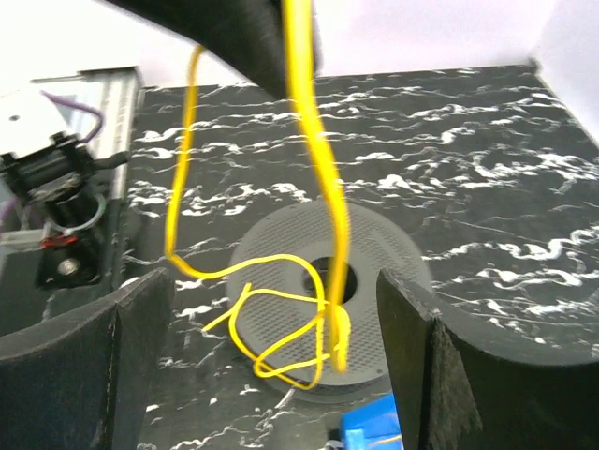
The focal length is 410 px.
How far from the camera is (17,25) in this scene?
60.7cm

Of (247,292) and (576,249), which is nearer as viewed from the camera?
(247,292)

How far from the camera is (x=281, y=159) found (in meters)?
0.583

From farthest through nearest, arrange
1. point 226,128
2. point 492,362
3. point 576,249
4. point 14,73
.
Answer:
1. point 226,128
2. point 576,249
3. point 14,73
4. point 492,362

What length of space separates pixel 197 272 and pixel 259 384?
0.144m

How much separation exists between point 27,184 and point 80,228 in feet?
0.315

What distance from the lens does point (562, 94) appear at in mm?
706

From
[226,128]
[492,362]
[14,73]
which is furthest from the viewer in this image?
[226,128]

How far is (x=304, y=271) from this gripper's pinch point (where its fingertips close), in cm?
25.2

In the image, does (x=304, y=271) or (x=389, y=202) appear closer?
(x=304, y=271)

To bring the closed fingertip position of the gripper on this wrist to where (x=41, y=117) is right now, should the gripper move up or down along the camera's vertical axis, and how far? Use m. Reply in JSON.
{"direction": "up", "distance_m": 0.116}

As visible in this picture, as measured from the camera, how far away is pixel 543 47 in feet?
2.479

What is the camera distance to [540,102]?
694 millimetres

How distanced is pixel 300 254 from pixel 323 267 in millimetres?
27

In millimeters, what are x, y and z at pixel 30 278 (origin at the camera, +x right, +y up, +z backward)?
(-306, -61, -453)

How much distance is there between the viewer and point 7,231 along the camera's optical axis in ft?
1.606

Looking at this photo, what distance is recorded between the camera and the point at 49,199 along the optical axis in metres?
0.407

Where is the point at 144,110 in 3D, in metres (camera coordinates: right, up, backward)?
(-0.246, 0.182, -0.640)

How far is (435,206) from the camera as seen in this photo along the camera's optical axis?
21.31 inches

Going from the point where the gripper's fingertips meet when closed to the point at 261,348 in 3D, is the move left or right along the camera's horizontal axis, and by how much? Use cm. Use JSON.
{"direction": "left", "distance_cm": 2.3}

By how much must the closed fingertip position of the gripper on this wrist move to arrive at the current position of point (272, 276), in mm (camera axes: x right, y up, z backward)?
(-16, -30, -243)

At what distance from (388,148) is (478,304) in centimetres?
26.1

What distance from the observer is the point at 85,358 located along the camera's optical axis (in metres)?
0.083

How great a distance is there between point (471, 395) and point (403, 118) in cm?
62.7

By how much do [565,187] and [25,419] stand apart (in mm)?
667

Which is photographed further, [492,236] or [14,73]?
[492,236]

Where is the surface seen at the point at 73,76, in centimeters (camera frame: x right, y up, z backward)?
(-38.7, 25.4, -68.6)
